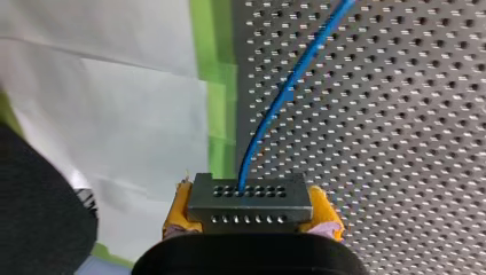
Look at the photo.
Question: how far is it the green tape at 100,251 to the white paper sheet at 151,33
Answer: The distance from the green tape at 100,251 to the white paper sheet at 151,33 is 53.1 cm.

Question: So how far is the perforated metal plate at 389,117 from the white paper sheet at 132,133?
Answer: The straight-line distance between the perforated metal plate at 389,117 and the white paper sheet at 132,133 is 37.4 cm.

